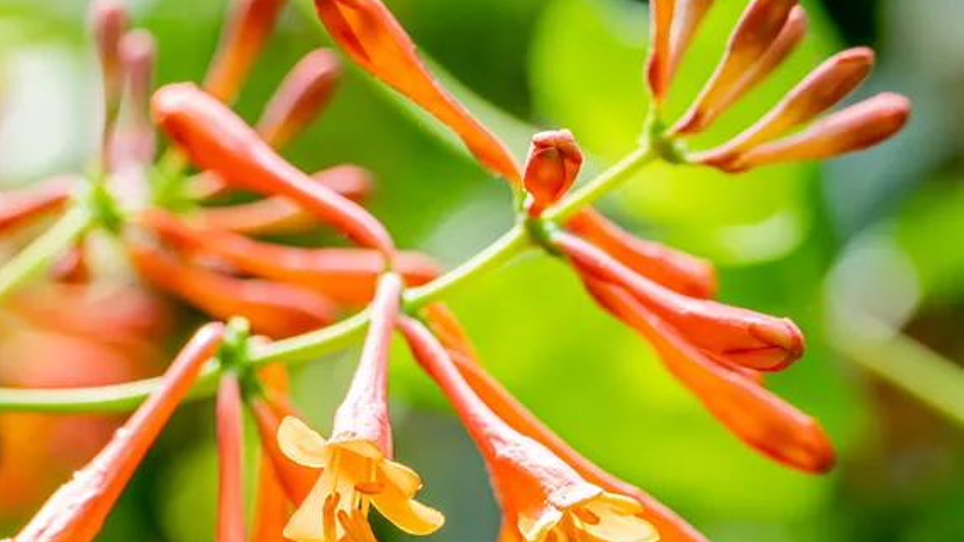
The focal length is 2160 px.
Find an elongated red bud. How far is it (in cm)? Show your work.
Location: (697, 314)
Edges: (553, 243), (797, 359)
Span in pixels = √((797 - 553)² + (359 - 243)²) = 270 px
Physical span ≈ 2.7 cm
Depth = focal length · physical span / span in pixels = 2160 · 2.7 / 270 = 21.6 cm
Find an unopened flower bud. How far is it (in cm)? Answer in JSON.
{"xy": [248, 22], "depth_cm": 27.8}
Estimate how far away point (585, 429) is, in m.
0.338
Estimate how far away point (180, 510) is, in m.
0.415
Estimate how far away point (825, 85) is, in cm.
22.4
